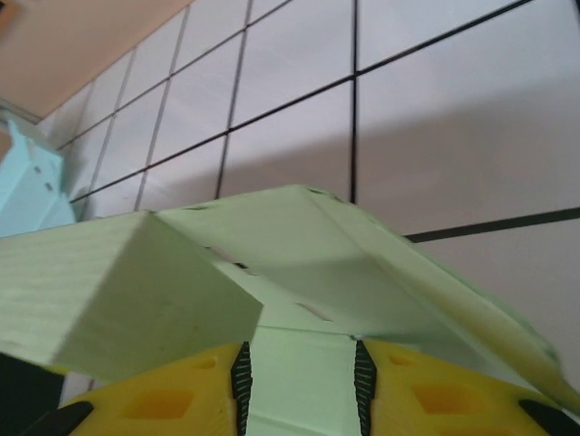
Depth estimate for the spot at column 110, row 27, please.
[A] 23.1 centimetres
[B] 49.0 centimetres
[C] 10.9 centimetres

B

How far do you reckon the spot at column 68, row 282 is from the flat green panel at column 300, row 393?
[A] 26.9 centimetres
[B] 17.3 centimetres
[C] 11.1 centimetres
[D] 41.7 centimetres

C

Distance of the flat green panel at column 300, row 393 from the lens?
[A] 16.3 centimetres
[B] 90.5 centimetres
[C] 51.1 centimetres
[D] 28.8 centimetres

A

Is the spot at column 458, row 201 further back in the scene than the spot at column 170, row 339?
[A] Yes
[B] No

A

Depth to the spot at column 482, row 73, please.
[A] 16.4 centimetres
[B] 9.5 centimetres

A

